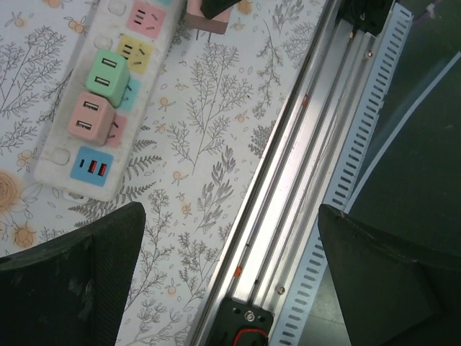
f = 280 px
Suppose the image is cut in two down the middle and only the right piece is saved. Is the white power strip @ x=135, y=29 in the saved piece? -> no
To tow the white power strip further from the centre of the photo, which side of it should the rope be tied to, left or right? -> left
